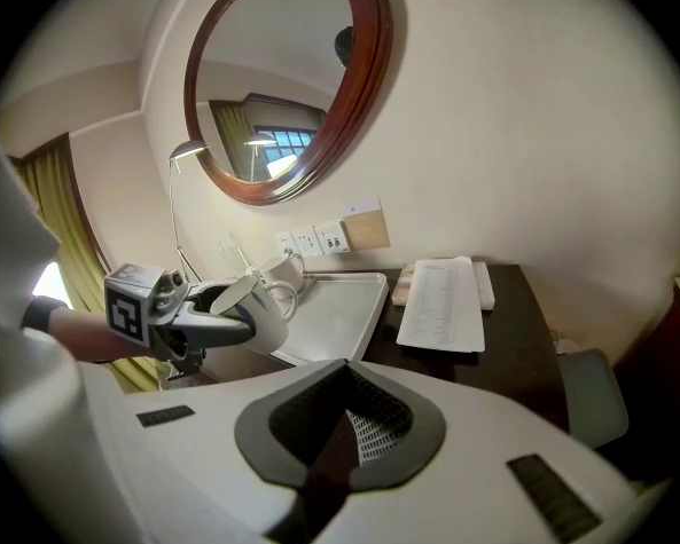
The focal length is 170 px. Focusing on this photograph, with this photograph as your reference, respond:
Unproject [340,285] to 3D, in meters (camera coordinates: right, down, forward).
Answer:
(0.000, 0.033, 0.410)

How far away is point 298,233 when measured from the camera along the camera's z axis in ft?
1.687

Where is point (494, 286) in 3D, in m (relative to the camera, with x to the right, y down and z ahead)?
(0.278, 0.027, 0.244)

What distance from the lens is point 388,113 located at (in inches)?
9.70

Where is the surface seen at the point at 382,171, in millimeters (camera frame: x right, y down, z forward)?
(85, -207, 316)

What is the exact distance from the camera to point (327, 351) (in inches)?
10.54

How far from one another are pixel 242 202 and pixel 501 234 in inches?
28.74

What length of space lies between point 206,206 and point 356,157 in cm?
80.1

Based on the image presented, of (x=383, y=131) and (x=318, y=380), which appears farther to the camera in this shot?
(x=383, y=131)

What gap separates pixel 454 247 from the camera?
0.328 metres

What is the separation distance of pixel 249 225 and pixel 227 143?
30.4cm

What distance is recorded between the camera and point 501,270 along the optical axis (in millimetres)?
267

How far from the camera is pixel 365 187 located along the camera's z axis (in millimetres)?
352

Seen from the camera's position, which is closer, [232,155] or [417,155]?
[417,155]

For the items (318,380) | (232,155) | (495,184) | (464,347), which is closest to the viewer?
(318,380)

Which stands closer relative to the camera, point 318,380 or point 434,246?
point 318,380

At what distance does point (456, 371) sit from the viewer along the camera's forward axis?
171 millimetres

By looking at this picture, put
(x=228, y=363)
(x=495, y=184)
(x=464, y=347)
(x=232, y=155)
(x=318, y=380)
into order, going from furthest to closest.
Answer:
(x=232, y=155), (x=228, y=363), (x=495, y=184), (x=464, y=347), (x=318, y=380)

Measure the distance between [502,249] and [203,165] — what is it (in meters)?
0.983

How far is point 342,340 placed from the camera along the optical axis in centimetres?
27.5

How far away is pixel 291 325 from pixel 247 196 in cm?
43.7

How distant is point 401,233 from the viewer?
37.1cm

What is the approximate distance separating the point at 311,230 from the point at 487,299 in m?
0.444
